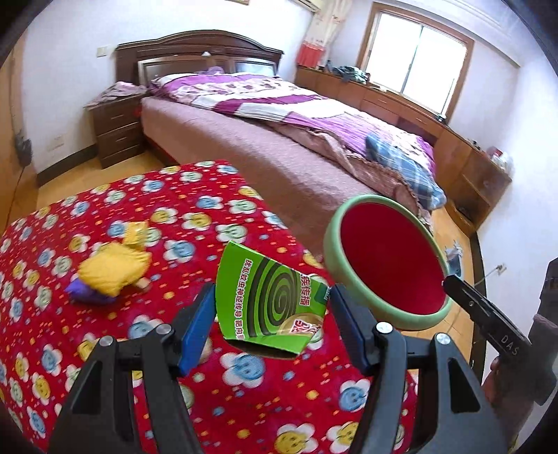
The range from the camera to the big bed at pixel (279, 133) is 89.1cm.
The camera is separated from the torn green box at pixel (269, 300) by 10.7cm.
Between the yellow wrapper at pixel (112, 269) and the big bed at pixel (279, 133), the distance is 88.5cm.
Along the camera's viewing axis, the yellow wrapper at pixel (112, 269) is 16.8cm out.
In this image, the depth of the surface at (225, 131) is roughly 84.1cm.
